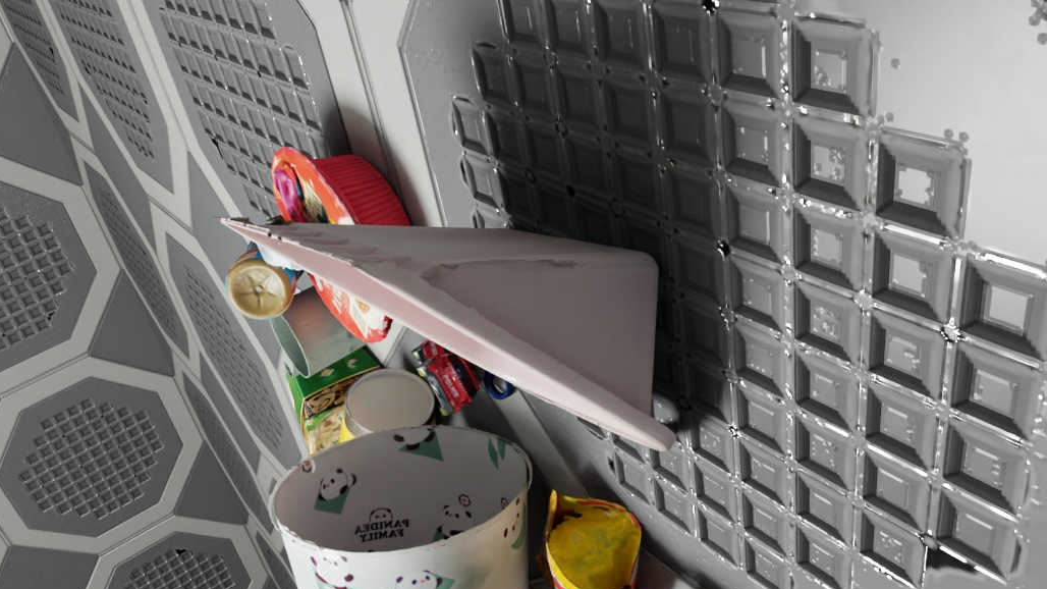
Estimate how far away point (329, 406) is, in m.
1.05
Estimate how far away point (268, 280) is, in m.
0.94
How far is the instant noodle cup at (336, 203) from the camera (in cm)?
85.0
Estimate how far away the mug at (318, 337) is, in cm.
99.5
